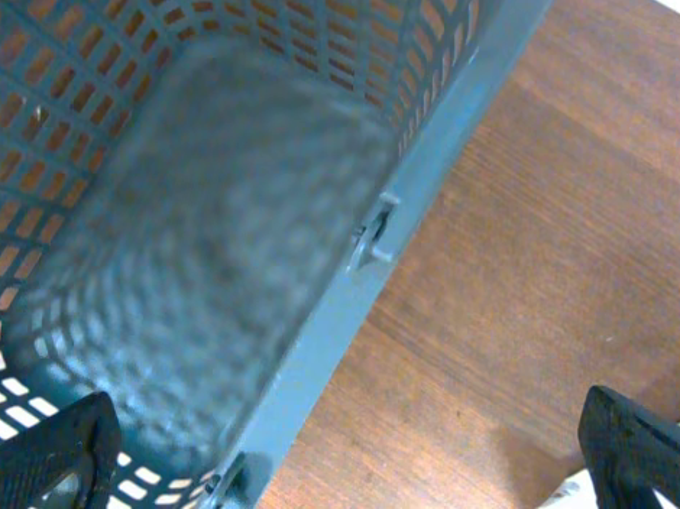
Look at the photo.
Query: Determine the left-right offset of the basket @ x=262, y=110 from the fingertips. Round it.
Result: Left: 8 cm
Query: how far in front of the tool tip is the basket, along the approach
Round it.
Result: Roughly 37 cm
